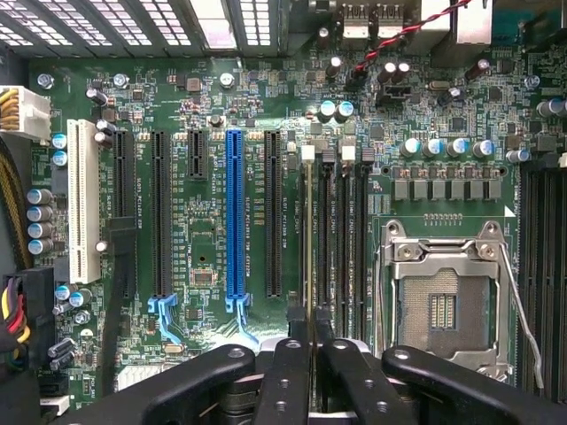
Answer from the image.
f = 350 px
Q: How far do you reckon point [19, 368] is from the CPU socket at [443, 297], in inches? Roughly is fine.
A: 9 inches
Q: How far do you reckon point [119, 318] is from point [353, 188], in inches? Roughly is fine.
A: 6 inches
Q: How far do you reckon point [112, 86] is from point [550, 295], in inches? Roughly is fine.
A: 11 inches
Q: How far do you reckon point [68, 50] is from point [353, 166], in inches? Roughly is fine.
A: 6 inches
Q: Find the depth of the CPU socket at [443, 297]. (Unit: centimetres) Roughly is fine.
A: 19 centimetres
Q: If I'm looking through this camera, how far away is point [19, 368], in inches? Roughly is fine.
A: 7 inches
